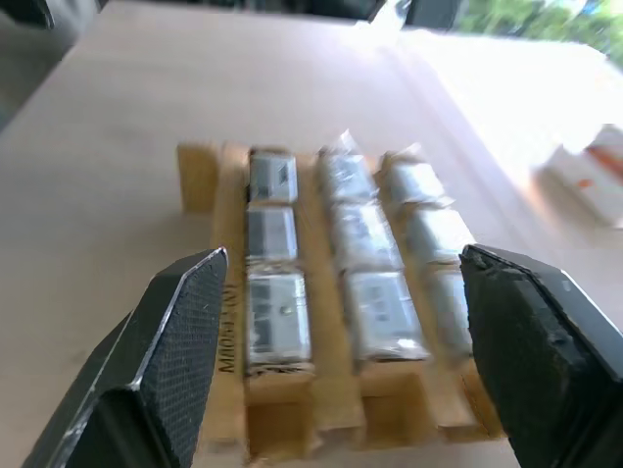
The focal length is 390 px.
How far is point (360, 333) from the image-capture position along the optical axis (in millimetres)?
136

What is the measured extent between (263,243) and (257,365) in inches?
2.12

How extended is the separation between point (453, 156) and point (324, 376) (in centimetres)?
26.8

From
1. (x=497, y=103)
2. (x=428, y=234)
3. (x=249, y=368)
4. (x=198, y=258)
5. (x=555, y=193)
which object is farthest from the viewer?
(x=497, y=103)

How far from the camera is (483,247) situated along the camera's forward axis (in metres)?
0.09

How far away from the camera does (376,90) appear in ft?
1.37

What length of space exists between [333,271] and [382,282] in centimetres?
2.2

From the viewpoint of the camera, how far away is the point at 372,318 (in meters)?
0.14

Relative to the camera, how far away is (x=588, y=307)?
0.215 ft

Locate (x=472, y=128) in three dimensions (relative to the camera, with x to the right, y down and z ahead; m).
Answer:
(0.159, -0.105, 0.382)

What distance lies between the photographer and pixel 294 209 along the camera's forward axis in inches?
7.35

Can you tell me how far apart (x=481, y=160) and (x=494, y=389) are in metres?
0.30

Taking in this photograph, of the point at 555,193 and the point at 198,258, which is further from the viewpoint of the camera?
the point at 555,193

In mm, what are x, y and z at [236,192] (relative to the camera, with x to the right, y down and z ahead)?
(-38, -21, 198)

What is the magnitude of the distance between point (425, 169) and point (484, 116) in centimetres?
23.5

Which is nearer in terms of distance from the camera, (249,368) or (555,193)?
(249,368)

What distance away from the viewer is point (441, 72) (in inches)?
18.81

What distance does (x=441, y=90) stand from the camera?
1.439 ft

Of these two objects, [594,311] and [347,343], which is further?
[347,343]

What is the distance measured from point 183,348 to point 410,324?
0.301 feet

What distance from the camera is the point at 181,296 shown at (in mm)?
72

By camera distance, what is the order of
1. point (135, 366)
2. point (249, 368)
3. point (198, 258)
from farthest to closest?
point (249, 368) → point (198, 258) → point (135, 366)

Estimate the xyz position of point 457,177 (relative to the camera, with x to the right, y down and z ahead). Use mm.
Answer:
(120, -47, 320)
